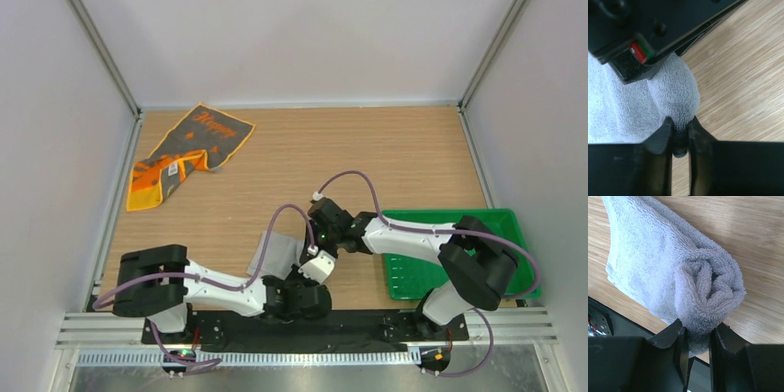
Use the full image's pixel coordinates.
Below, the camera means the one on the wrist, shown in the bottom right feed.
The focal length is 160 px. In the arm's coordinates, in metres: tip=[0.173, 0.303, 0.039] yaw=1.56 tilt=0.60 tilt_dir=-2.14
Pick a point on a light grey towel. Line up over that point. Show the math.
Light grey towel: at (693, 277)
Spot straight below the gripper: (712, 299)
Gap right in the image ≈ -0.001 m
Gap up in the image ≈ 0.039 m
Image right, in the arm's axes = (cos(yaw), sin(yaw)) = (cos(1.56), sin(1.56)) = (0.011, 1.000)
Image up, in the arm's axes = (-sin(yaw), cos(yaw)) = (-1.000, 0.011)
Move = gap right × image right + gap up × image up = -0.001 × (0.011, 1.000) + 0.039 × (-1.000, 0.011) = (-0.039, -0.001) m
Goal = tip + move = (0.173, 0.303) + (-0.039, -0.001) = (0.134, 0.302) m
Length of the move = √((-0.039)² + (-0.001)²) = 0.039 m
Already lined up (within 0.02 m)? 0.039 ≥ 0.02, so no
